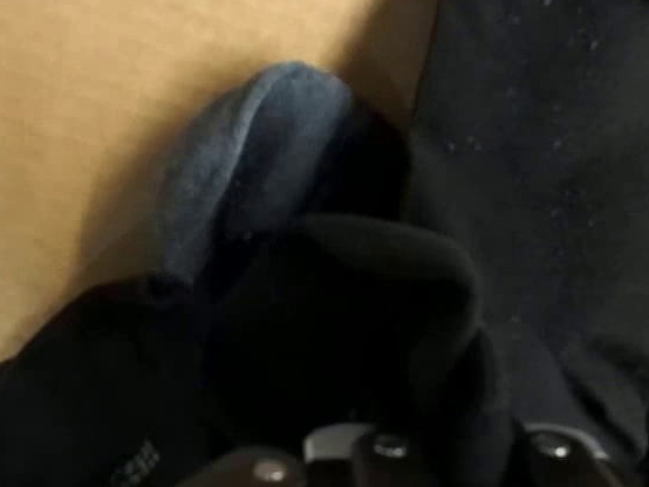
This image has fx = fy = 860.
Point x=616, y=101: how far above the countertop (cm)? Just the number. 0.0
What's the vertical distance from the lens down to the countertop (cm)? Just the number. 24.3
